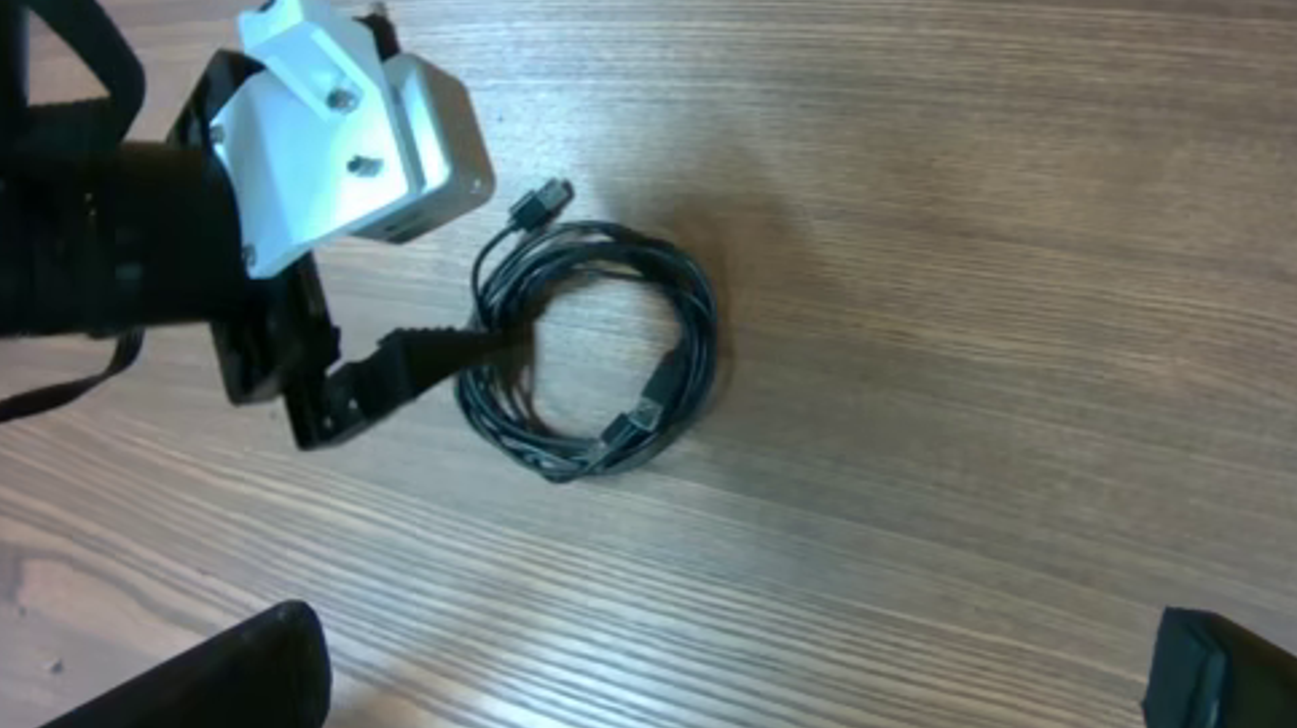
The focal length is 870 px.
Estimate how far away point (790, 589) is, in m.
0.408
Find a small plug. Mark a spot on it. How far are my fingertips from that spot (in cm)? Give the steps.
Where the fingertips would meet: pixel (748, 651), depth ≈ 9.5 cm
Small plug: pixel (541, 202), depth ≈ 43.9 cm
Ahead = object depth - fingertip depth = 43.9 - 9.5 = 34.4 cm
Right of the fingertips ≈ -10.5 cm
Down from the fingertips ≈ -10.0 cm
Straight-line distance = √(ahead² + right² + down²) = √(34.4² + (-10.5)² + (-10.0)²) = 37.3 cm
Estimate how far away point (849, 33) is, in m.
0.392
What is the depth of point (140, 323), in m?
0.253
